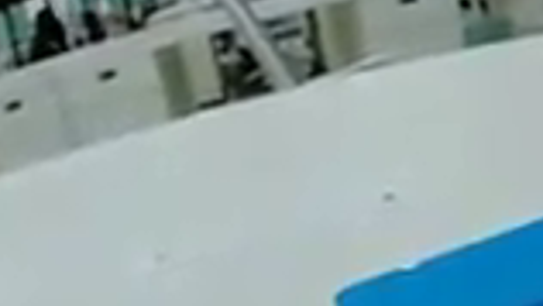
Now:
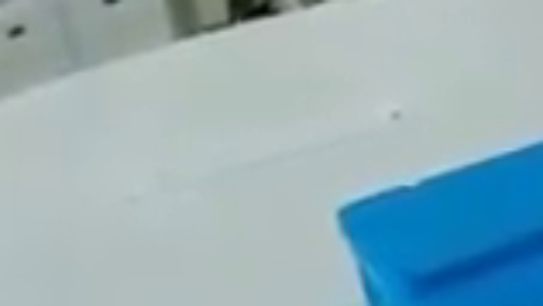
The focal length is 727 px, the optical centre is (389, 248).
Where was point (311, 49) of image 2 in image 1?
[303, 129]
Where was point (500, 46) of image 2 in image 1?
[489, 124]
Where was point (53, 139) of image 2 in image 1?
[53, 217]
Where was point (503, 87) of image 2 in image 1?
[493, 166]
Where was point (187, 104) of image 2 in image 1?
[184, 185]
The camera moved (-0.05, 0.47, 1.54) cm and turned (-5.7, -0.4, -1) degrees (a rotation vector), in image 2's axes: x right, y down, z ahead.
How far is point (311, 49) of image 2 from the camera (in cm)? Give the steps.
In image 1: (303, 129)
Lens distortion: too large to triangulate
Estimated depth ≈ 84.0 cm
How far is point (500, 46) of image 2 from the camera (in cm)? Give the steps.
In image 1: (489, 124)
Lens distortion: too large to triangulate
Estimated depth ≈ 72.0 cm
